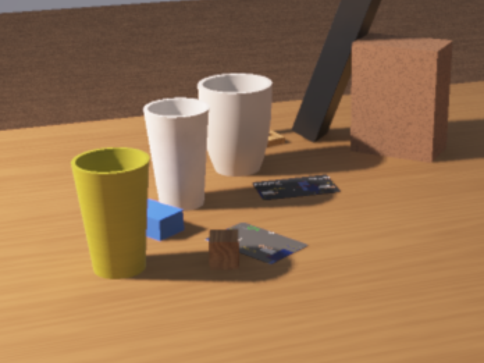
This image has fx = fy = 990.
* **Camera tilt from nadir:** 69 deg
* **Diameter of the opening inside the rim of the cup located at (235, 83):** 0.072 m
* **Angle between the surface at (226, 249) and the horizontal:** 88 deg
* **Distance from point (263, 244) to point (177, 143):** 0.137 m
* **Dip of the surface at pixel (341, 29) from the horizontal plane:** 90 deg
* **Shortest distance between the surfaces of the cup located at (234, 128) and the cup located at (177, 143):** 0.042 m
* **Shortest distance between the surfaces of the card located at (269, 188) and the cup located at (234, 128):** 0.022 m
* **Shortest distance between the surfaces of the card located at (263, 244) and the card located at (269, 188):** 0.062 m
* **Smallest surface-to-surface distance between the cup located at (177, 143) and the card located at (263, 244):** 0.061 m
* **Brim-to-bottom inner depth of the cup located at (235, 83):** 0.095 m
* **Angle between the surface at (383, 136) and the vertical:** 0 deg
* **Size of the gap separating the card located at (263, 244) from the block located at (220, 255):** 0.005 m
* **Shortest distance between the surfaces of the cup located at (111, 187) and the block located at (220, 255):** 0.055 m
